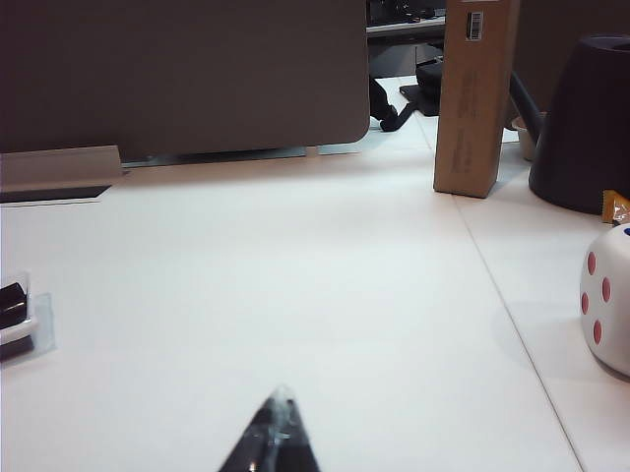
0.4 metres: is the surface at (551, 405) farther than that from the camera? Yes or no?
No
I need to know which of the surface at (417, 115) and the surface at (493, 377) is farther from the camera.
The farther one is the surface at (417, 115).
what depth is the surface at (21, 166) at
Close to 0.771 metres.
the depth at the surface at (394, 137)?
Maybe 0.849 metres.
